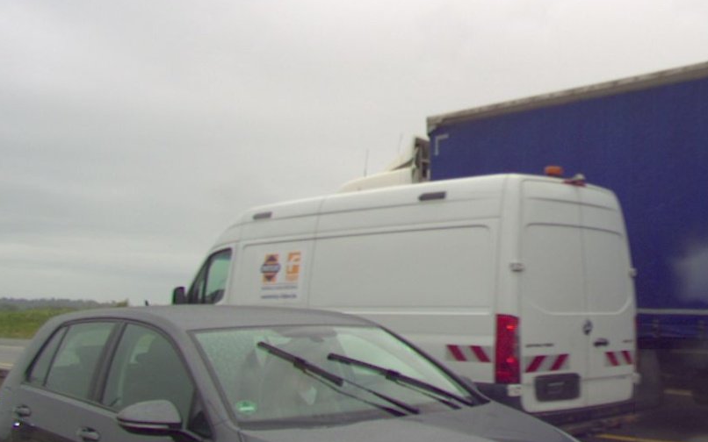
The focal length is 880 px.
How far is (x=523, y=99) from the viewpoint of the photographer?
1125 cm

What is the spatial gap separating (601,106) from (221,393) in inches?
257

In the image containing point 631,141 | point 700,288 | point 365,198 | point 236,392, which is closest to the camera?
point 236,392

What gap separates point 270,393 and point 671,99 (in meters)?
6.21

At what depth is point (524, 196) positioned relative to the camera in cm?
724

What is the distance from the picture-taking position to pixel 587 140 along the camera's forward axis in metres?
10.4

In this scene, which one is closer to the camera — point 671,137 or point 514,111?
point 671,137

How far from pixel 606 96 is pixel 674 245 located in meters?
4.68

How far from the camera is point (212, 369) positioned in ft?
14.2

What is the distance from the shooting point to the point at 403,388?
472 centimetres

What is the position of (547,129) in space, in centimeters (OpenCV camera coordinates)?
(243, -114, 1087)

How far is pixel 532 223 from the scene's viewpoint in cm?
710

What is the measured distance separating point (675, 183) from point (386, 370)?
2640 mm

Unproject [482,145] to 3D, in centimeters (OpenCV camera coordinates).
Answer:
(179, -104, 1218)

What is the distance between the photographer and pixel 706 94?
906 centimetres

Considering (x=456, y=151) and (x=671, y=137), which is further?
(x=456, y=151)

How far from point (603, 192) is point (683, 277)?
1.03 metres

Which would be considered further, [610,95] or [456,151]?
[456,151]

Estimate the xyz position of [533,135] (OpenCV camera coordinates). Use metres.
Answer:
(2.29, -1.08, 11.06)

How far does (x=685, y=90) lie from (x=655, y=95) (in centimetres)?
40

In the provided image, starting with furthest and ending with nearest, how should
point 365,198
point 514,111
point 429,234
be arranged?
1. point 514,111
2. point 365,198
3. point 429,234

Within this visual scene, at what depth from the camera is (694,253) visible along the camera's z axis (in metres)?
5.86

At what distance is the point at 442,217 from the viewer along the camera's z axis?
26.2 ft
